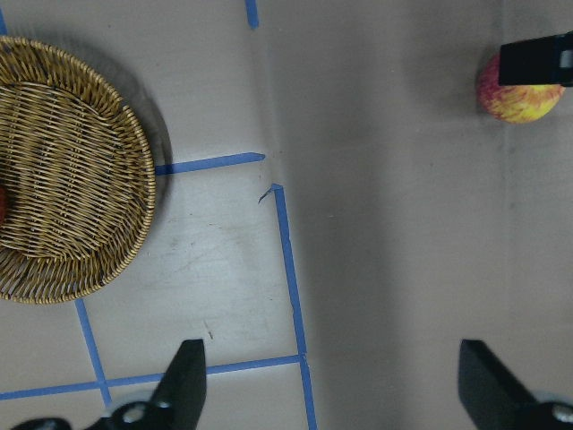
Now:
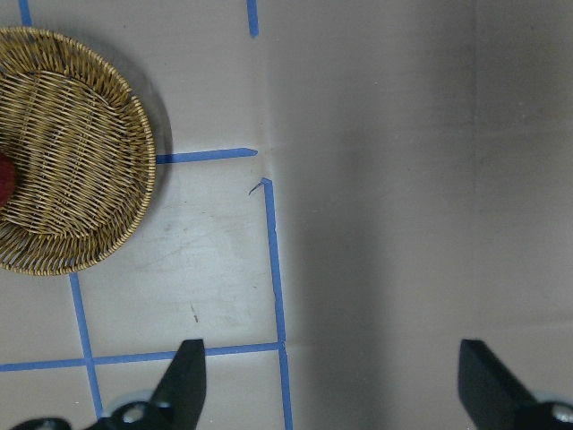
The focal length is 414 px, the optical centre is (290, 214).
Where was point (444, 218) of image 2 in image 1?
[472, 215]
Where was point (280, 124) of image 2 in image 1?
[288, 124]
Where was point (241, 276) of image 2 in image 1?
[255, 289]
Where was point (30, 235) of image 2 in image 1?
[28, 259]
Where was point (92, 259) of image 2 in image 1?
[96, 283]
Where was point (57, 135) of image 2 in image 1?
[46, 152]
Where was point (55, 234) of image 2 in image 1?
[55, 257]
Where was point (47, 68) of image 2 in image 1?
[29, 79]
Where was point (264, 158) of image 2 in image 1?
[273, 162]
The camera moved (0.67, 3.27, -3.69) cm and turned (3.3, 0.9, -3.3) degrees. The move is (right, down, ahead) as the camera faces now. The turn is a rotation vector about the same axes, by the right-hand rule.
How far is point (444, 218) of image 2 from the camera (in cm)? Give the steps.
Match in image 1: (472, 215)
Lens distortion: small
Without the rotation = (472, 215) rotated by (-3.3, -0.9, 3.3) degrees = (464, 249)
Shift in y = 249 − 218 = 31 px
Pixels from centre = 249 − 214 = 35 px
Depth = (focal length × move down − pixels from centre × move ahead) ÷ shift = (414 × 3.27 − 35 × (-3.69)) ÷ 31 = (1353.78 − (-129.15)) ÷ 31 = 1482.93 ÷ 31 = 47.8 cm
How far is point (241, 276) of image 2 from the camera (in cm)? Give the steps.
Match in image 1: (255, 289)
Lens distortion: small
Without the rotation = (255, 289) rotated by (-3.3, -0.9, 3.3) degrees = (243, 312)
Shift in y = 312 − 276 = 36 px
Pixels from centre = 312 − 214 = 98 px
Depth = (focal length × move down − pixels from centre × move ahead) ÷ shift = (414 × 3.27 − 98 × (-3.69)) ÷ 36 = (1353.78 − (-361.62)) ÷ 36 = 1715.4 ÷ 36 = 47.7 cm
